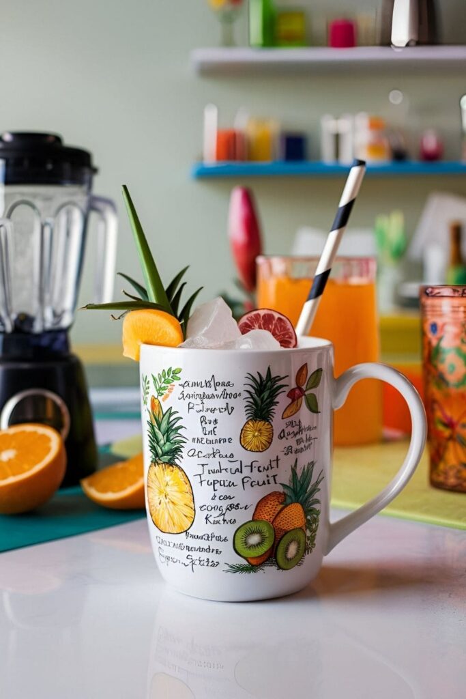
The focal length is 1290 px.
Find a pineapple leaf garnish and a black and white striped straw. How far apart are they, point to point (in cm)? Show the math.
Pineapple leaf garnish: at (151, 280), depth ≈ 57.9 cm
Black and white striped straw: at (331, 248), depth ≈ 62.1 cm
Offset across the image ≈ 8.6 cm
Depth offset = 62.1 − 57.9 = 4.2 cm
Straight-line distance = √(offset across the image² + depth offset²) = √(8.6² + 4.2²) = 9.6 cm
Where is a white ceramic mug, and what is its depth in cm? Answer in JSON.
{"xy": [250, 465], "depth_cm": 53.9}
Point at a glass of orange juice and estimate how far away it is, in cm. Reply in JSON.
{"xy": [337, 327], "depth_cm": 83.5}
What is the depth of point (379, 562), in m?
0.59
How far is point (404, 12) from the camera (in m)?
0.70
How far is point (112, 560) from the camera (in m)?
0.60
